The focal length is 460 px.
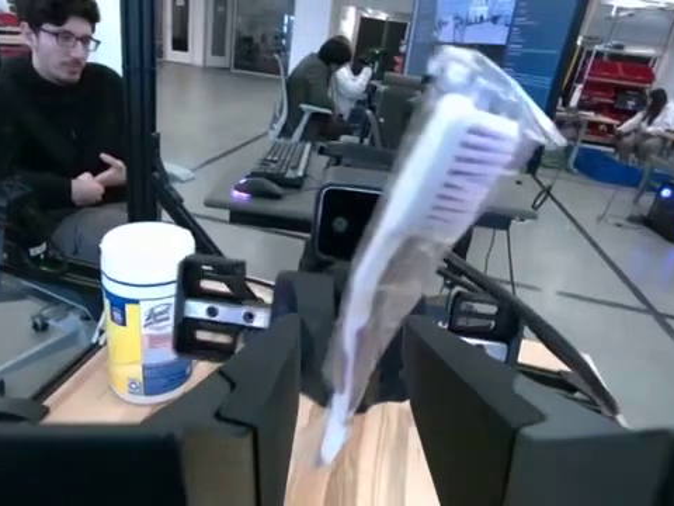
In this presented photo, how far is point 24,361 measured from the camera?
63.78 inches

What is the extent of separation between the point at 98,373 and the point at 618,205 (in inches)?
224.37

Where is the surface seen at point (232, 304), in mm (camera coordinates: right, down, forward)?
(-58, 28, 249)

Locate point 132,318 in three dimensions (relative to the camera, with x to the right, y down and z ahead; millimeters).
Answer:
(-233, 74, 505)

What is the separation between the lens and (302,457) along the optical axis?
53.9cm

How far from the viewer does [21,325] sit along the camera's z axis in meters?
1.89

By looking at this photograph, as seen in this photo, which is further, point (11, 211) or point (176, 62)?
point (176, 62)

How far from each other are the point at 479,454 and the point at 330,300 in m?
0.15

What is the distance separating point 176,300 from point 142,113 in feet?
1.54

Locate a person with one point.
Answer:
(56, 127)

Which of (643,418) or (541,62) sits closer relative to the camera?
(541,62)

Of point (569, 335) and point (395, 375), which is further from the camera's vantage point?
point (569, 335)

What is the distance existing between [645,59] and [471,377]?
21.527 ft

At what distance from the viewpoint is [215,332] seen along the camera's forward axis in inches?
10.20

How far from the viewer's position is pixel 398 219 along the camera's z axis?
101 mm

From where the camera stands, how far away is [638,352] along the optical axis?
2.56 m

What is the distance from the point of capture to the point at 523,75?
2.953ft

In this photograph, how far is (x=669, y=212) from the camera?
4477 mm
